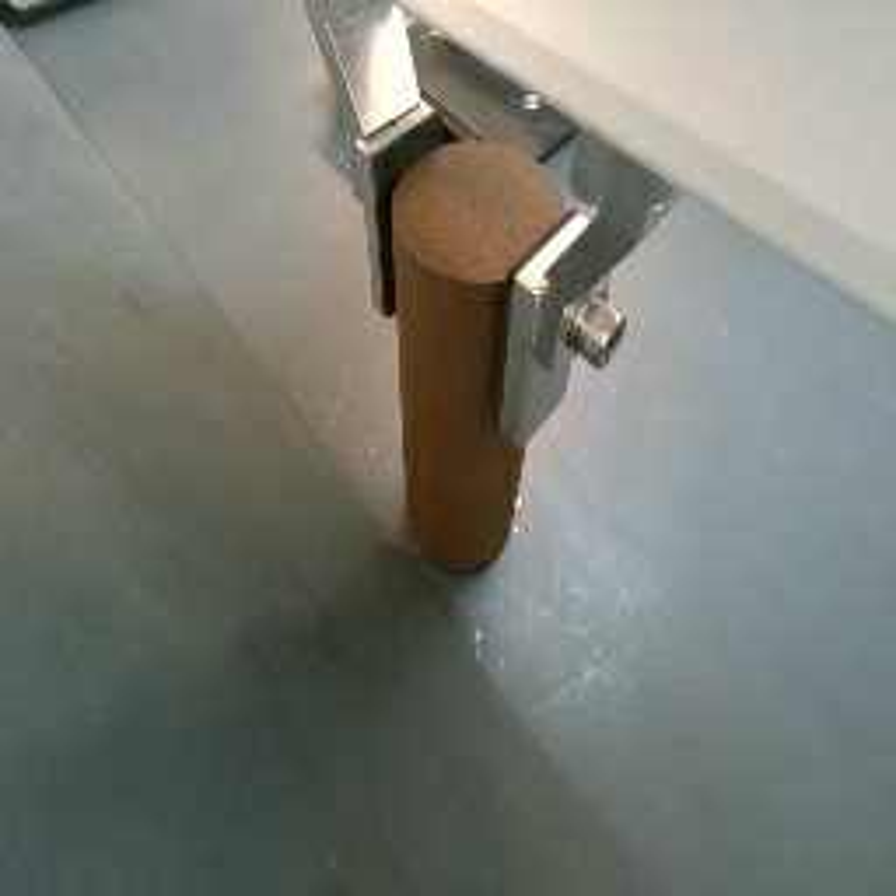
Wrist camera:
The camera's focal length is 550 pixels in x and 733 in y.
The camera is 18.4 centimeters above the tabletop.
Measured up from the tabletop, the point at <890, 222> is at 14.8 centimeters.
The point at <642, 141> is 14.2 centimeters above the tabletop.
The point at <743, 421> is 0.0 centimeters above the tabletop.
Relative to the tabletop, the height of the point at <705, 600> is 0.0 centimeters.
